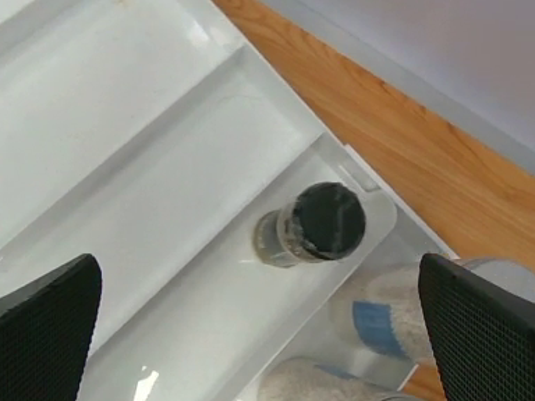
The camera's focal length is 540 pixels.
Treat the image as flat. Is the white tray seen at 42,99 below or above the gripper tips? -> above
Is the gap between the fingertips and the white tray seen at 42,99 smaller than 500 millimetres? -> yes
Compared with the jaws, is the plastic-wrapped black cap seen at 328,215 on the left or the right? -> right
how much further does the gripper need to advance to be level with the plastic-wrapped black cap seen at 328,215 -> 93 millimetres
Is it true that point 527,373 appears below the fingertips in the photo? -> yes
